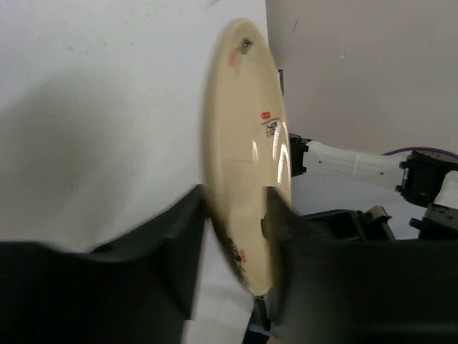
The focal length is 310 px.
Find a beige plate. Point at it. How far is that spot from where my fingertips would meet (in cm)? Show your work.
Where the fingertips would meet: pixel (235, 192), depth ≈ 14.9 cm
Beige plate: pixel (246, 138), depth ≈ 21.0 cm
Ahead = object depth - fingertip depth = 21.0 - 14.9 = 6.1 cm
Right of the fingertips ≈ 0.5 cm
Down from the fingertips ≈ -3.0 cm
Straight-line distance = sqrt(ahead^2 + right^2 + down^2) = sqrt(6.1^2 + 0.5^2 + (-3.0)^2) = 6.8 cm
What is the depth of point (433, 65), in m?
0.757
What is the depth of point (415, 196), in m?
0.543
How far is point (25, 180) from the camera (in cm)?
23.8
